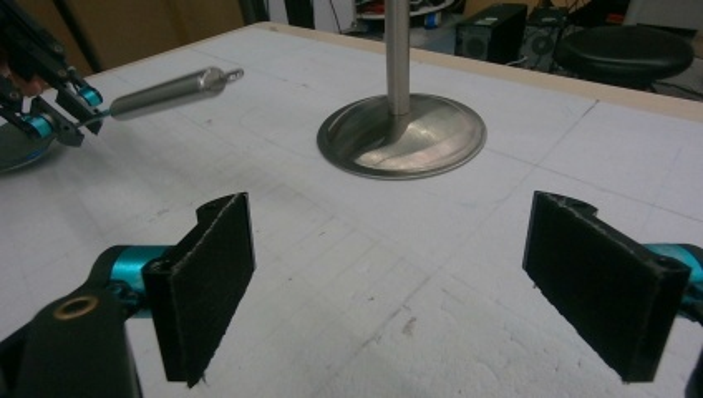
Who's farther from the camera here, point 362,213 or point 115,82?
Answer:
Point 115,82
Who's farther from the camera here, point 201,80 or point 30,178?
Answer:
Point 30,178
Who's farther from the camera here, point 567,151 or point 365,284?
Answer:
Point 567,151
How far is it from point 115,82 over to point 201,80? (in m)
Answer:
0.418 meters
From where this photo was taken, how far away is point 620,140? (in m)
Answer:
0.273 meters
